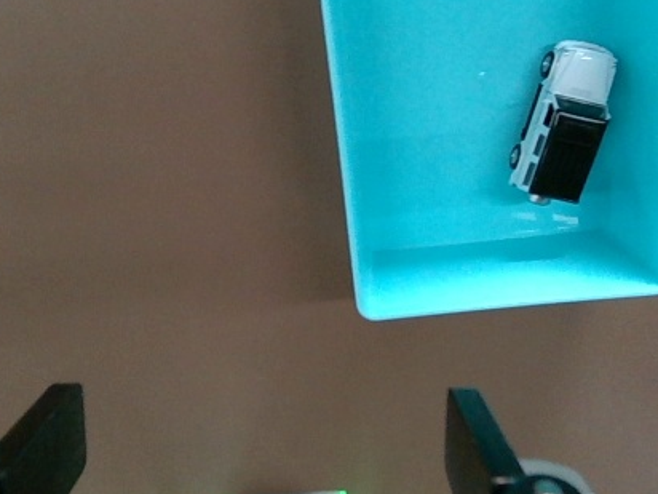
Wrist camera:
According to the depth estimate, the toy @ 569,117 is 18.6 inches from the camera.
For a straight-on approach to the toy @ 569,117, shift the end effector 8.3 inches to the right and 2.7 inches up.
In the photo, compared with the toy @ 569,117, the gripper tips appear lower.
